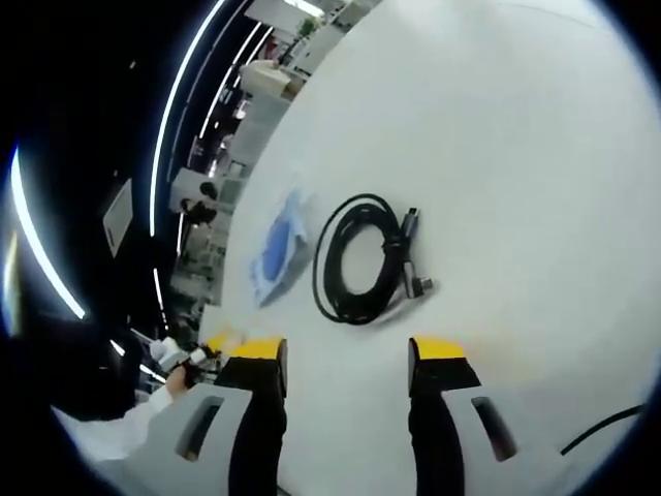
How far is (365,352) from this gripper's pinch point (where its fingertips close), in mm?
48

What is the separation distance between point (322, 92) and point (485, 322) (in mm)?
572

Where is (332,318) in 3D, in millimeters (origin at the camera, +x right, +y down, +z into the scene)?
(-9, 64, 173)

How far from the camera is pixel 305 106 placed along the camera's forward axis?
548 mm

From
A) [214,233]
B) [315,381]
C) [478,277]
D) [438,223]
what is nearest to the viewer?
[478,277]

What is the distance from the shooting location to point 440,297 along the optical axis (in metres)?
0.125

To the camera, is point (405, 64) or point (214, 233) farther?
point (214, 233)

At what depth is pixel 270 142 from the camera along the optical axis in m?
0.850

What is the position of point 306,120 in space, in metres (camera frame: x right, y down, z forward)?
(-0.091, -0.301, 0.479)

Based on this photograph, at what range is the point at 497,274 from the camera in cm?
9.9

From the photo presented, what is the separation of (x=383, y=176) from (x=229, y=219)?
12.736ft

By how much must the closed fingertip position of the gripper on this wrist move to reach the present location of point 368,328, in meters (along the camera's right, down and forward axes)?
(0.009, 0.014, 0.038)

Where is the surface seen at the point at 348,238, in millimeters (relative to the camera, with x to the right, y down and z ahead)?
(6, -3, 217)

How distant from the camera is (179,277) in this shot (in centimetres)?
434.4

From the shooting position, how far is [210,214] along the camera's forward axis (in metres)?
3.262

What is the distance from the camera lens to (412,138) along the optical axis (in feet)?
0.585

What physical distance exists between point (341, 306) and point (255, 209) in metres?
0.553

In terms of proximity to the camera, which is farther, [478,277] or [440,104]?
[440,104]

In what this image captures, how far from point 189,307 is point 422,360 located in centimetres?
618.3

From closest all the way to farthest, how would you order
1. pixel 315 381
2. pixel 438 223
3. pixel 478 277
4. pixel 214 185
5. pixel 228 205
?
1. pixel 478 277
2. pixel 438 223
3. pixel 315 381
4. pixel 214 185
5. pixel 228 205

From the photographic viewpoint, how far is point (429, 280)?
12.8 cm

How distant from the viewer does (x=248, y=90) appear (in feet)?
6.595

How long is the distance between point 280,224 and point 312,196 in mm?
69

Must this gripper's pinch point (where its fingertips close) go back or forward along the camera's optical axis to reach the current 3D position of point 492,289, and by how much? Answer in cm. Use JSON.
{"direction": "back", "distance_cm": 2.9}

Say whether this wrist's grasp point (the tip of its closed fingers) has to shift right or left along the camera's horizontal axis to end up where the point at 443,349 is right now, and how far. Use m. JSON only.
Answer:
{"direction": "right", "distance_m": 0.036}

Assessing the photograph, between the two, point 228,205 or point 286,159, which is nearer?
point 286,159

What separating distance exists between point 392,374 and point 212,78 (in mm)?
6195
